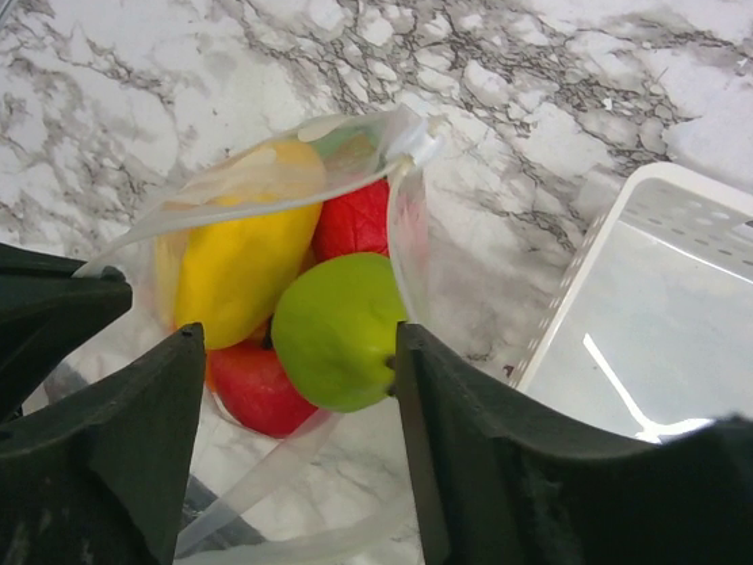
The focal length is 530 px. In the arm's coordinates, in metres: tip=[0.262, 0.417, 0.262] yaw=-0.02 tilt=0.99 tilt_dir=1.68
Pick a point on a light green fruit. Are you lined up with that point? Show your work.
Light green fruit: at (339, 315)
Spot straight below the gripper: (338, 334)
Error right in the image ~ -0.001 m
Error up in the image ~ 0.007 m
Image right, in the arm's axes = (cos(yaw), sin(yaw)) = (cos(-0.02), sin(-0.02)) = (1.000, -0.020)
Image up, in the arm's axes = (-sin(yaw), cos(yaw)) = (0.020, 1.000)
Move = error right * image right + error up * image up = -0.001 * (1.000, -0.020) + 0.007 * (0.020, 1.000) = (-0.001, 0.007) m
New position = tip + move = (0.262, 0.417) + (-0.001, 0.007) = (0.261, 0.424) m
Length of the move = sqrt((-0.001)**2 + 0.007**2) = 0.007 m
Lined up (within 0.02 m)? 0.007 < 0.02, so yes
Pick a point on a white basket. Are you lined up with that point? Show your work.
White basket: at (642, 352)
Spot straight below the gripper: (338, 334)
Error right in the image ~ 0.172 m
Error up in the image ~ -0.019 m
Image right, in the arm's axes = (cos(yaw), sin(yaw)) = (cos(-0.02), sin(-0.02)) = (1.000, -0.020)
Image up, in the arm's axes = (-sin(yaw), cos(yaw)) = (0.020, 1.000)
Move = error right * image right + error up * image up = 0.172 * (1.000, -0.020) + (-0.019) * (0.020, 1.000) = (0.172, -0.022) m
New position = tip + move = (0.262, 0.417) + (0.172, -0.022) = (0.434, 0.395) m
Length of the move = sqrt(0.172**2 + (-0.022)**2) = 0.173 m
Lined up (within 0.02 m)? 0.173 >= 0.02, so no
